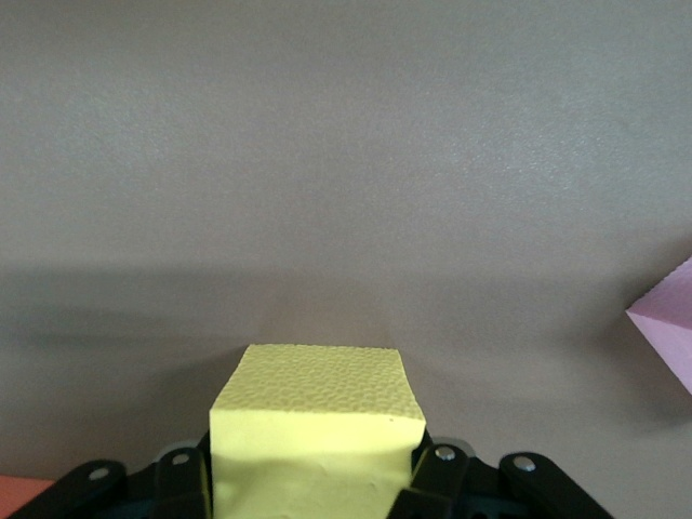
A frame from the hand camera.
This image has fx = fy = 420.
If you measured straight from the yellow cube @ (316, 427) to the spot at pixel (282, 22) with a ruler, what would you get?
14.4 cm.
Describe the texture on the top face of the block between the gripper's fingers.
The top face has a bumpy, dimpled texture.
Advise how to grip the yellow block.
Gently, by its opposite sides.
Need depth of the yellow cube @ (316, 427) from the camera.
10.9 cm.
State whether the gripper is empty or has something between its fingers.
The gripper has a yellow block between its fingers.
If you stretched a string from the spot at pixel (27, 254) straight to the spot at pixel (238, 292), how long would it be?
8.3 cm.
